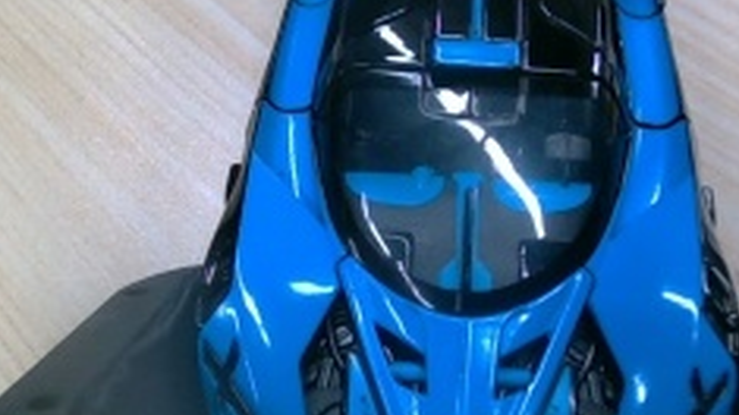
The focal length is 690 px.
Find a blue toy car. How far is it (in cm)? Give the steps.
Position in the image: (470, 300)
Edge pixels: (212, 246), (715, 246)
Apparent size = 715 − 212 = 503 px
True size ≈ 5.8 cm
Depth = focal length × true size ÷ apparent size = 690 × 5.8 ÷ 503 = 8.0 cm
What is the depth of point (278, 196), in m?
0.08
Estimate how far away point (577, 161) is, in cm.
8.0
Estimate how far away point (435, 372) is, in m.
0.07
